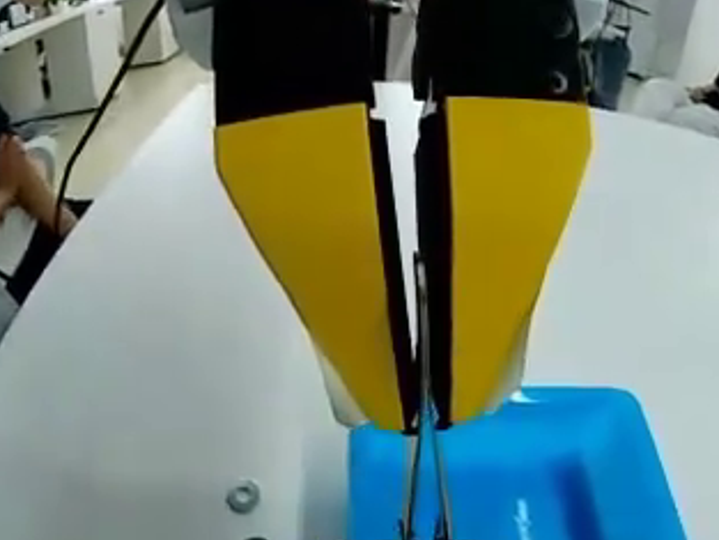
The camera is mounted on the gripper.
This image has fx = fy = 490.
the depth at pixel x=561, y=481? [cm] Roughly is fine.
20 cm.
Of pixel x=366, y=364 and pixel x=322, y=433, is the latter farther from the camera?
Yes.
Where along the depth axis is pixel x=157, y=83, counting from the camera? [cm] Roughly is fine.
318 cm.
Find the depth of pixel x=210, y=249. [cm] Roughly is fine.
34 cm.
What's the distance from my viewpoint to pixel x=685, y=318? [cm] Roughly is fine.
29 cm.
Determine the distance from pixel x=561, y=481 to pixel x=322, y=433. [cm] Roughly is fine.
12 cm.
